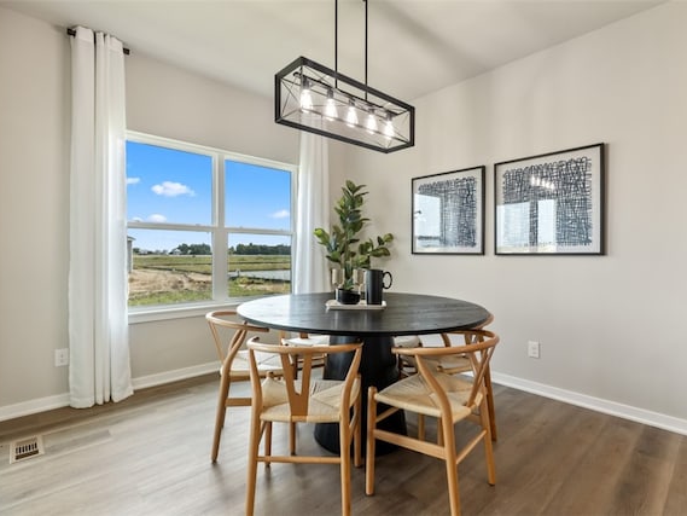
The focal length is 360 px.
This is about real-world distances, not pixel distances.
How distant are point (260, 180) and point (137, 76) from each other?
53.1 inches

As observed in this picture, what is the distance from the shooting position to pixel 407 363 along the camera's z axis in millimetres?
2422

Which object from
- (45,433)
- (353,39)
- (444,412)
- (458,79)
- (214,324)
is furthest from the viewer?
(458,79)

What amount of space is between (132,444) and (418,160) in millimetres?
3274

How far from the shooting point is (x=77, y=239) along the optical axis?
2.70 m

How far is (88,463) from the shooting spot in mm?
1978

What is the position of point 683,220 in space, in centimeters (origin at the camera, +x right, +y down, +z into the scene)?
(214, -23, 219)

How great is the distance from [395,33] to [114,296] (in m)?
2.86

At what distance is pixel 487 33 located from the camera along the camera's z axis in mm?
2610

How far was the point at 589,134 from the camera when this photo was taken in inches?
101

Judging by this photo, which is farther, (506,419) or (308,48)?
(308,48)

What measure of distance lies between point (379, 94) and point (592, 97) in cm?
165

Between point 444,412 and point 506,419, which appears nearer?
point 444,412

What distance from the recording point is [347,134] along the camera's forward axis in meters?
3.31

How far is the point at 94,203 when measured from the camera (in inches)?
108

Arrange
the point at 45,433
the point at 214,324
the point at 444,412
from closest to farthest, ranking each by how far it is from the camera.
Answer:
the point at 444,412, the point at 214,324, the point at 45,433

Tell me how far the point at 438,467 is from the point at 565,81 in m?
2.83

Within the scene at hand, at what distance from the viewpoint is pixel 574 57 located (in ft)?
8.70

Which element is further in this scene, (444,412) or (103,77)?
(103,77)

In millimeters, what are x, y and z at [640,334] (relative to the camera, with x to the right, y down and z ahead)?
(2012, 515, 2374)

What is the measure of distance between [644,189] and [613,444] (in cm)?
163

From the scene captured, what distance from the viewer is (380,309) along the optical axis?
2033 millimetres

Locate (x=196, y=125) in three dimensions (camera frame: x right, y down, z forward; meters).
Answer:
(-1.32, -1.20, 3.36)
